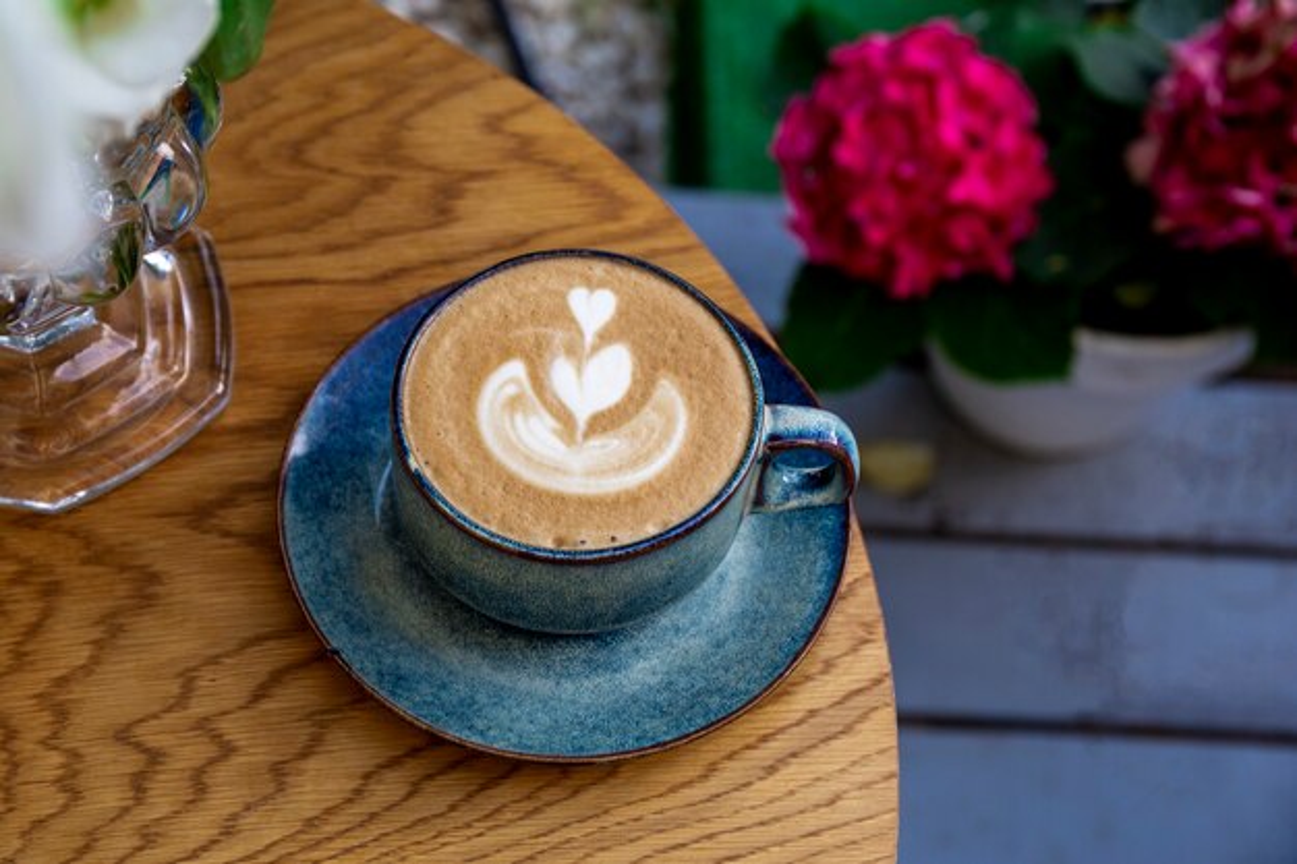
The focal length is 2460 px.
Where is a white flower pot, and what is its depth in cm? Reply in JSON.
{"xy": [1090, 388], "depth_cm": 112.2}
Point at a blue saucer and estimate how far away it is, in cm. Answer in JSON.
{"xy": [521, 664], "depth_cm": 71.2}
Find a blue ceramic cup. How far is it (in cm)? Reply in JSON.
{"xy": [632, 568], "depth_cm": 67.8}
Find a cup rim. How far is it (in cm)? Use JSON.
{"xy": [601, 552], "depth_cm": 67.0}
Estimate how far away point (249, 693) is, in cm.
72.3
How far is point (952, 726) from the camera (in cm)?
115.6
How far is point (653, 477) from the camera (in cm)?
68.7
